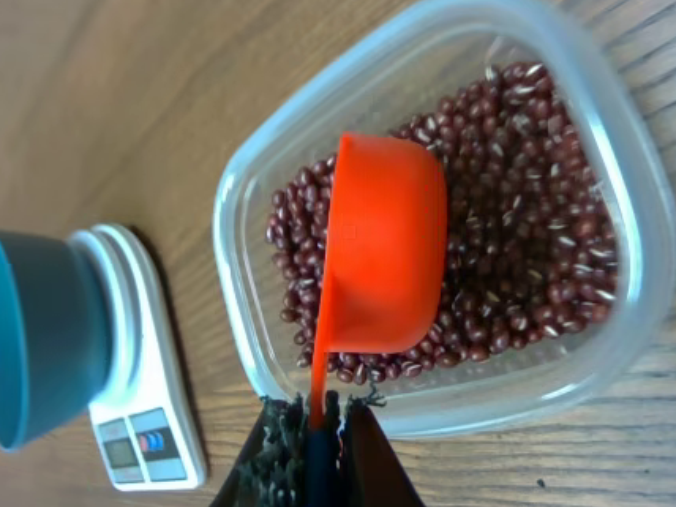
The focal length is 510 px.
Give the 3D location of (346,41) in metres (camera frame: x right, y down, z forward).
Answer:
(0.004, -0.107, 0.257)

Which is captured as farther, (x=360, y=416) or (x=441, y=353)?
(x=441, y=353)

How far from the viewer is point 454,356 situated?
18.6cm

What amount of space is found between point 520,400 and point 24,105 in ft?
2.186

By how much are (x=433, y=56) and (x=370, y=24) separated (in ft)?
0.344

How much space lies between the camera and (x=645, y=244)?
0.353 ft

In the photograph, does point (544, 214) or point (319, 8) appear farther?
point (319, 8)

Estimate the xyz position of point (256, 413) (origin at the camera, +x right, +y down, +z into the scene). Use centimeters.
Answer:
(-5.2, 10.2, 33.0)

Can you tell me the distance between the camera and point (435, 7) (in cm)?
13.7

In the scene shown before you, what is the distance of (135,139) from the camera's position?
424 mm

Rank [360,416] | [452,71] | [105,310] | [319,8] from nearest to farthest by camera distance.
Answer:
[360,416] → [452,71] → [319,8] → [105,310]

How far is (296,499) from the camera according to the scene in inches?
2.46

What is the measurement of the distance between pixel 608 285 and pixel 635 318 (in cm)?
4.1

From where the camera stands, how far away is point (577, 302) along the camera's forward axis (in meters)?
0.158

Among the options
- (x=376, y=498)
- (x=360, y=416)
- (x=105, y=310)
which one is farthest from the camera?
(x=105, y=310)

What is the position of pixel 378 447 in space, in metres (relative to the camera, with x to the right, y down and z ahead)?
(0.006, 0.028, 0.074)

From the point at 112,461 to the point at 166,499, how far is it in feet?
0.224

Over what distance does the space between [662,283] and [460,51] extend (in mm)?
86

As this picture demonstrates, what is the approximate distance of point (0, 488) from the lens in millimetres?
836

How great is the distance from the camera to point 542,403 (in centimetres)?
12.8

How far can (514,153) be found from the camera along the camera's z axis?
0.171 metres

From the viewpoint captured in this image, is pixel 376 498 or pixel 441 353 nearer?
pixel 376 498

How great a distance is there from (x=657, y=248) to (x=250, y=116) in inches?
9.99
